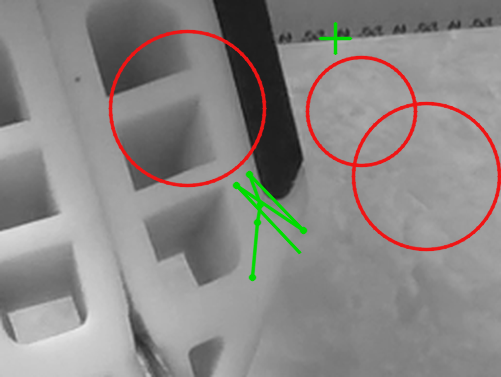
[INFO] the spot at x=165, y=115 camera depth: 93 millimeters.
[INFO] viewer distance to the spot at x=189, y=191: 95 millimeters.
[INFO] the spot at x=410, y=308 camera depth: 465 millimeters.
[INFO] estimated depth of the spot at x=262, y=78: 97 millimeters.
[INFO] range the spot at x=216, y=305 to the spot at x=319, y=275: 390 millimeters.
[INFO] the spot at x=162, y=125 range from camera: 95 millimeters.
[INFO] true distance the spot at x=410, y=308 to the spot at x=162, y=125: 394 millimeters.
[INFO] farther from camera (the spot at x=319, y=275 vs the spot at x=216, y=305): The spot at x=319, y=275.
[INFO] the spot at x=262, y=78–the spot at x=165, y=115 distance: 13 millimeters.
